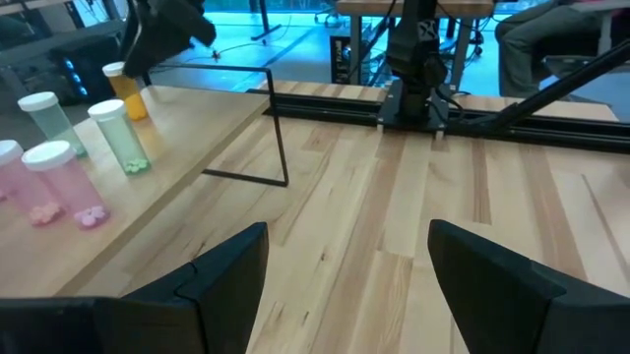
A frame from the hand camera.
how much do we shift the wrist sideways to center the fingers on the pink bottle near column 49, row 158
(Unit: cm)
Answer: Left 17.6 cm
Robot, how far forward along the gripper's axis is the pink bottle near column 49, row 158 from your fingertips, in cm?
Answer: 9.0 cm
